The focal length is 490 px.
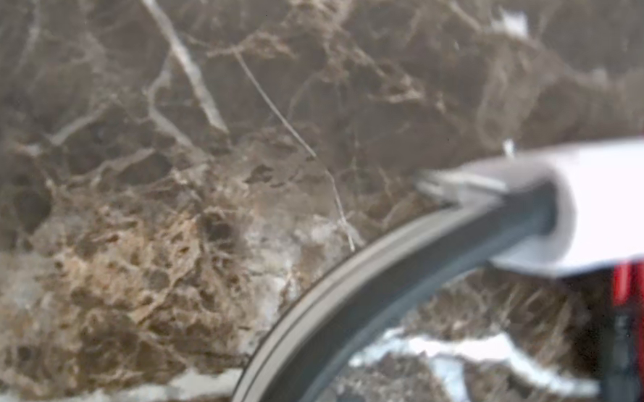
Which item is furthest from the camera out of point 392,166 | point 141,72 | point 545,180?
point 392,166

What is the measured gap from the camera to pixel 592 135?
0.518 feet

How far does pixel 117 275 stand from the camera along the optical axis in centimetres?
10.3

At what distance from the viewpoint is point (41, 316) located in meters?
0.096

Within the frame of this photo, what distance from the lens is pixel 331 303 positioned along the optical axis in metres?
0.083

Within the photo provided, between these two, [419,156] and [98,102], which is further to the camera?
[419,156]

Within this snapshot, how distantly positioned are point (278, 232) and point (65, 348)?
54 mm

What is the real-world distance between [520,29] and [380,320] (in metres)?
0.104

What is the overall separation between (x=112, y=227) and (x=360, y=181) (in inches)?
2.44

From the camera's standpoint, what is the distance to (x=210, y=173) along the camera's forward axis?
0.370ft

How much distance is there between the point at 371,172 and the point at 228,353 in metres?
0.056

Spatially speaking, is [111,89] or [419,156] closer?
[111,89]

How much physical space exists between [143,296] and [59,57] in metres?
0.053

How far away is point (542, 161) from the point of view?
89 millimetres

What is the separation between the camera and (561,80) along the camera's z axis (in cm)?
15.5

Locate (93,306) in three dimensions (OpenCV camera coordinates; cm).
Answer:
(-5.1, 2.2, 10.0)

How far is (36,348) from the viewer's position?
95 millimetres

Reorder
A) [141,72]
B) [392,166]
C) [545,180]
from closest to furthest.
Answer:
[545,180] < [141,72] < [392,166]

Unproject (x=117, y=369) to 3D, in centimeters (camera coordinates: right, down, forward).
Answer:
(-4.6, 3.5, 10.1)

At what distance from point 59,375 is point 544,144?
0.139 metres

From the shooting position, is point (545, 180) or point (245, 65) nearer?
point (545, 180)

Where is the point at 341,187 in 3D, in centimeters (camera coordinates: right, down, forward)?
(0.4, -0.3, 12.6)

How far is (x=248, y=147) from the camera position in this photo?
4.60 inches
